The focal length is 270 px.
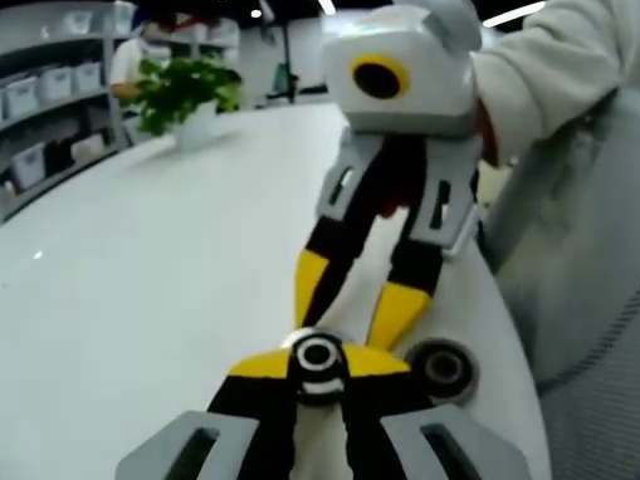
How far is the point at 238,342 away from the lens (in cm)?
15.2

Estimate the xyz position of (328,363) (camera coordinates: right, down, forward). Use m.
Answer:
(0.004, 0.058, 0.117)

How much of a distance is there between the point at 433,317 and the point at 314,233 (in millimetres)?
95

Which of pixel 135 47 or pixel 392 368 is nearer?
pixel 392 368

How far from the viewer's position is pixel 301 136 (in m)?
0.670

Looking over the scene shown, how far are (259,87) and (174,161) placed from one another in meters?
4.664

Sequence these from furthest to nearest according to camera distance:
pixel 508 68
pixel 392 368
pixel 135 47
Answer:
1. pixel 135 47
2. pixel 508 68
3. pixel 392 368

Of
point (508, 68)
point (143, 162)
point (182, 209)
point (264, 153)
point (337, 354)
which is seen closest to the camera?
point (337, 354)

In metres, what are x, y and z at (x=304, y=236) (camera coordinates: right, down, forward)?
(-0.014, -0.003, 0.250)

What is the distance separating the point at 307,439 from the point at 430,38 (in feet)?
0.598

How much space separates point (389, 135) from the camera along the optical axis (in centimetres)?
14.6

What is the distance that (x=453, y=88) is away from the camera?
9.1 centimetres

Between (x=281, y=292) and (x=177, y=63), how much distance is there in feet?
2.391

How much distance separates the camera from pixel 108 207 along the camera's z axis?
35.9cm

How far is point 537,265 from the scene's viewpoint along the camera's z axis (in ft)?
0.528

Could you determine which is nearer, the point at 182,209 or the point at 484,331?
the point at 484,331

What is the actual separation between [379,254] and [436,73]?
15.6 centimetres

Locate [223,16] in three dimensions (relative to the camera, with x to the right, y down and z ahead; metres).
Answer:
(-1.603, -3.724, 3.100)

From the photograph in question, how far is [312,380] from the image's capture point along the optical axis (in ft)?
0.367

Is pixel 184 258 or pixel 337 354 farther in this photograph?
pixel 184 258

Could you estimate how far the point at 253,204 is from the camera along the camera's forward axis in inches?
12.55

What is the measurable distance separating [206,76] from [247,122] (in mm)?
510

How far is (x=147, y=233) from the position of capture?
27.5 centimetres
